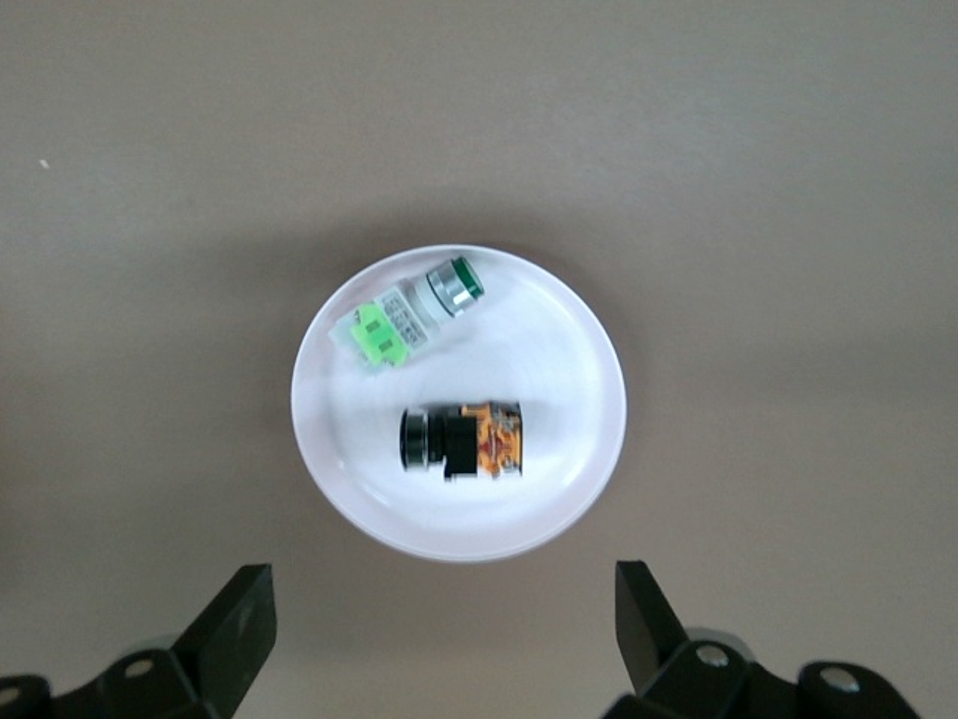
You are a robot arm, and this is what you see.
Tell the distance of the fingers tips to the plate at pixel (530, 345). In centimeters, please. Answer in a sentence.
The gap between the jaw tips and the plate is about 17.7 centimetres.
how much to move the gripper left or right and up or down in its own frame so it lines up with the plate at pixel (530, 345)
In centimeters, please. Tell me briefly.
Move 3.9 centimetres right and 5.0 centimetres up.
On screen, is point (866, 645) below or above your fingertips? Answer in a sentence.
In the picture, point (866, 645) is below the fingertips.
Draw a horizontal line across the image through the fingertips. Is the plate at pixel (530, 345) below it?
No.
